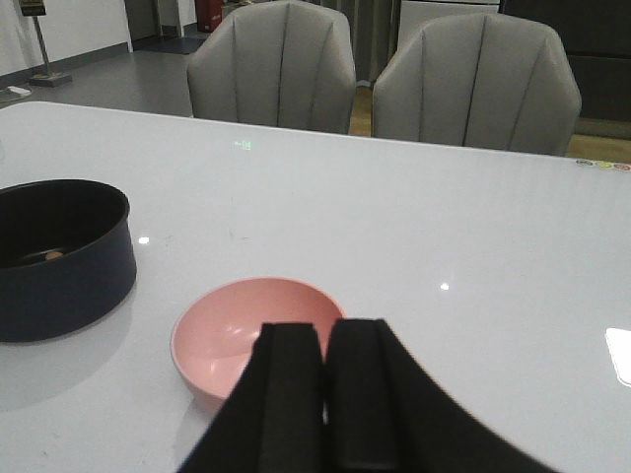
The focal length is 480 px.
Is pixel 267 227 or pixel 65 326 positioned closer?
pixel 65 326

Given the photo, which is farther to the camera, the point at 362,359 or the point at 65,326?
the point at 65,326

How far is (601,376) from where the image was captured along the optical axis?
0.41 meters

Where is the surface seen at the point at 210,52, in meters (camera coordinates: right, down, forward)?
(-0.280, -0.471, 1.335)

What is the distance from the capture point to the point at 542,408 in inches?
15.11

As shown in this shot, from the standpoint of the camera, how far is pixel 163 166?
779mm

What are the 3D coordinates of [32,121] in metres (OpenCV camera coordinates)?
(-0.544, -0.200, 0.949)

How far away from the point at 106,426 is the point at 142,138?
62.1 centimetres

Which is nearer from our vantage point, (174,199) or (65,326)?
(65,326)

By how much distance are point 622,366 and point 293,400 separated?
1.467ft

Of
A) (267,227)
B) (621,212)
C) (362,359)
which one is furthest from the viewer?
(621,212)

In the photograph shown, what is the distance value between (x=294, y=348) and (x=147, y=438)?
31.4 cm

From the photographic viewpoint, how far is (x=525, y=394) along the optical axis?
39.5 centimetres

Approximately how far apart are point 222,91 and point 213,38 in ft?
0.46

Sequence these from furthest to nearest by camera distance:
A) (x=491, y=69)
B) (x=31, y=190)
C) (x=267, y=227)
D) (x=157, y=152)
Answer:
1. (x=491, y=69)
2. (x=157, y=152)
3. (x=267, y=227)
4. (x=31, y=190)

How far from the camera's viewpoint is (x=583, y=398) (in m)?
0.39

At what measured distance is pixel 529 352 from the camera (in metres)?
0.43

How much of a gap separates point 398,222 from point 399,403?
56.2 centimetres

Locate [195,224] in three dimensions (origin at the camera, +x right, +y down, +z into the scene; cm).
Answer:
(-14.9, -0.1, 62.0)

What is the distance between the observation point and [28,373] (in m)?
0.41

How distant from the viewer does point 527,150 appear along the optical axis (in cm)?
117.6

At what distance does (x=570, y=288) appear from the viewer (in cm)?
51.8

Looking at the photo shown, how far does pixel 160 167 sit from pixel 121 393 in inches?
17.95
